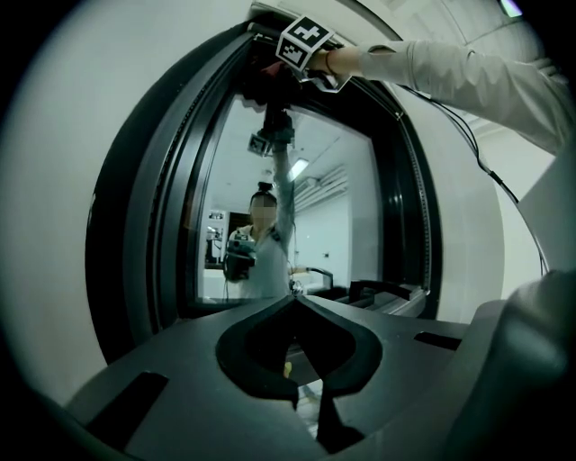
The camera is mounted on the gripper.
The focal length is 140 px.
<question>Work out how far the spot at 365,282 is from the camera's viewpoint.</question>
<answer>Roughly 23.3 centimeters</answer>
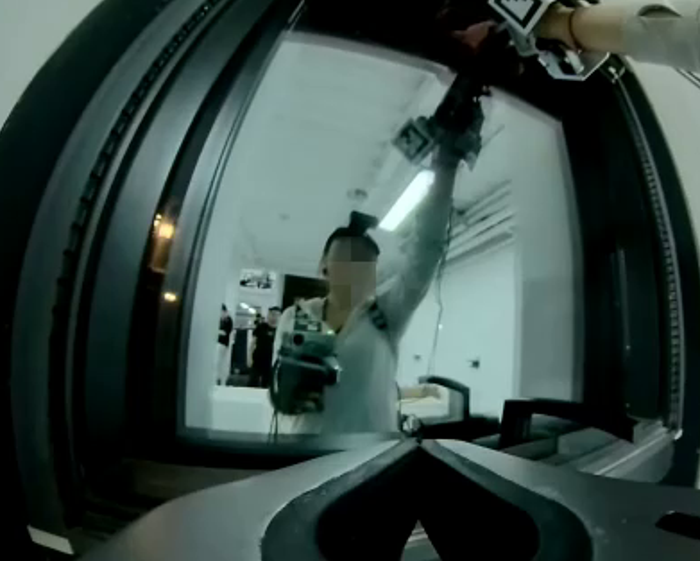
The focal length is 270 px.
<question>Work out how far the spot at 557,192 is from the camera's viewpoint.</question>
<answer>Roughly 51.5 centimeters</answer>
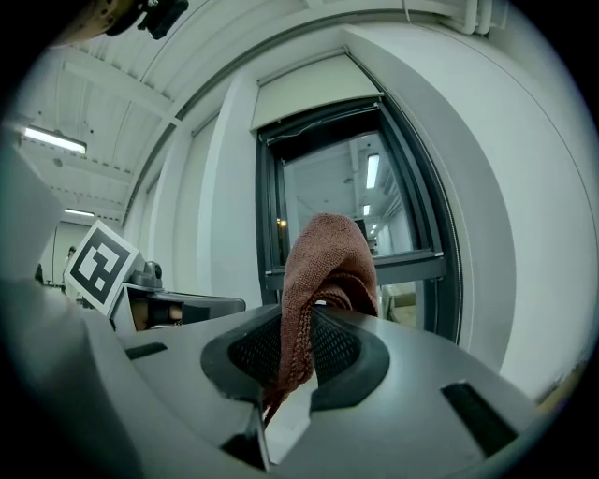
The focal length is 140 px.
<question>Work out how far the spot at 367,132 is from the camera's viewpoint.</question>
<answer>Roughly 69.9 centimeters</answer>
